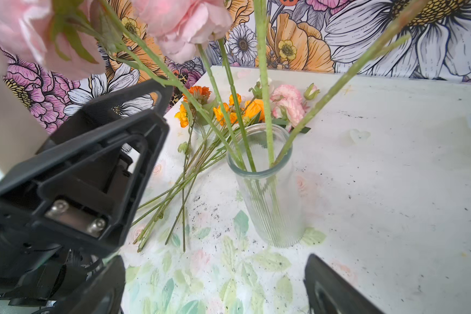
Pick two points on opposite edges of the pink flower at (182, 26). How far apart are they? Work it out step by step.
True size ≈ 6.1 cm
Endpoints: (148, 26), (230, 26)
Size in the image = 230 - 148 = 82 px
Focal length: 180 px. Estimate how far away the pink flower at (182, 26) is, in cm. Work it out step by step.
Depth = focal length * true size / size in the image = 180 * 6.1 / 82 = 13.4 cm
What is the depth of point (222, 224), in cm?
37.1
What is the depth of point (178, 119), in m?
0.646
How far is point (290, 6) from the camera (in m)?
0.470
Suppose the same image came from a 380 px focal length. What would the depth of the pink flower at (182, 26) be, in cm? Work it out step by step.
Depth = focal length * true size / size in the image = 380 * 6.1 / 82 = 28.3 cm
